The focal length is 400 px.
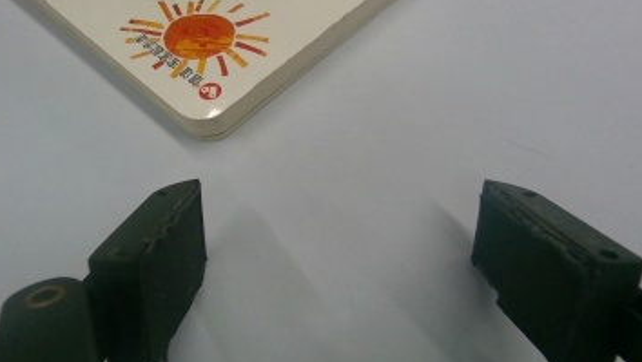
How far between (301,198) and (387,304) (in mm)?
37

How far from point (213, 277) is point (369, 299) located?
0.131ft

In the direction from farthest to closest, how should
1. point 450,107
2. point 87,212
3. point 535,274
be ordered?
1. point 450,107
2. point 87,212
3. point 535,274

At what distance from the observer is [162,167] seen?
0.379 feet

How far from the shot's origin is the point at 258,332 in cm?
9.4

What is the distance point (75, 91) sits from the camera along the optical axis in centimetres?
12.9

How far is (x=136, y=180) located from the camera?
0.371 ft

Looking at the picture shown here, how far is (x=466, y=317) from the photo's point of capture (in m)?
0.098

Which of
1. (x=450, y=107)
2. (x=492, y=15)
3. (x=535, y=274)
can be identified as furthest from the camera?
(x=492, y=15)

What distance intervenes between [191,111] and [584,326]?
0.103 m

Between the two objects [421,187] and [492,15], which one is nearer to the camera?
[421,187]

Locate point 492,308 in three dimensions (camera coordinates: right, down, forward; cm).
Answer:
(4.3, 3.2, 9.9)

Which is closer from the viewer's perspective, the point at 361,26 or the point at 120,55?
the point at 120,55

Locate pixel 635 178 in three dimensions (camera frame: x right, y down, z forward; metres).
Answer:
(0.094, -0.001, 0.121)

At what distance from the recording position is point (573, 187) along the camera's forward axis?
0.118 m

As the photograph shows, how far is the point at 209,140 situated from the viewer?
4.77 inches

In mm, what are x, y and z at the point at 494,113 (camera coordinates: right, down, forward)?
(57, -22, 131)

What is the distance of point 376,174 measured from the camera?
0.117 metres

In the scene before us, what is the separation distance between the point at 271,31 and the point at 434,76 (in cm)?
5.8

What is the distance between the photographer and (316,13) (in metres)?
0.136

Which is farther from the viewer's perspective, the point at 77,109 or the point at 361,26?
the point at 361,26

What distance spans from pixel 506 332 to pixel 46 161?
13.6 centimetres
